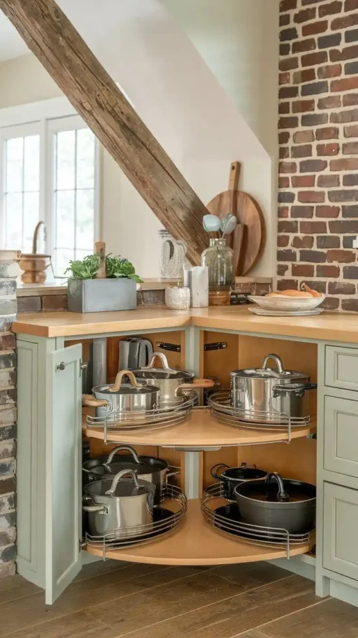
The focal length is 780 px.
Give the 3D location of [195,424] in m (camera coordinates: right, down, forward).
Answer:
(0.06, 0.40, 2.95)

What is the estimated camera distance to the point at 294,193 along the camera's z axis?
3.73 metres

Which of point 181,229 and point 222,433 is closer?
point 222,433

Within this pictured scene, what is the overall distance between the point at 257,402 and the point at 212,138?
1596 millimetres

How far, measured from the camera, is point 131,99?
13.1 feet

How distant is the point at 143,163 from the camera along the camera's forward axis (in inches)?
148

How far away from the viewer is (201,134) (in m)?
3.93

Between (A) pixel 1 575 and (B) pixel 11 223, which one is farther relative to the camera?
(B) pixel 11 223

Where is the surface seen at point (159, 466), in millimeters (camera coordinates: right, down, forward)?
(-80, 601, 3158)

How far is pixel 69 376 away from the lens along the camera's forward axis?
2.66m

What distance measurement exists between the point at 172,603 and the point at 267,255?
1.80 m

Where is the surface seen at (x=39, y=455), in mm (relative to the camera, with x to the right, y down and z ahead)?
(-490, 477, 2721)

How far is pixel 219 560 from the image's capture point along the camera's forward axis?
2.72 meters

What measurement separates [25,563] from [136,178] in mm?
1881

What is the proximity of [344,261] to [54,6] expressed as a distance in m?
1.72

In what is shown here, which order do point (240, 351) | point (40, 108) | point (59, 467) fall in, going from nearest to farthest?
point (59, 467), point (240, 351), point (40, 108)

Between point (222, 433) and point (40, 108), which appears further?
point (40, 108)

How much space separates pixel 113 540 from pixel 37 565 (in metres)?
0.28

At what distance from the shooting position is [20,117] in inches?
246

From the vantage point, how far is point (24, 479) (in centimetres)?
282

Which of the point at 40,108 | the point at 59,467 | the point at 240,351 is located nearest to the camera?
the point at 59,467

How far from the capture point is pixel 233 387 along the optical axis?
293 centimetres

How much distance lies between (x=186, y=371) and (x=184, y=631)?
1007 millimetres
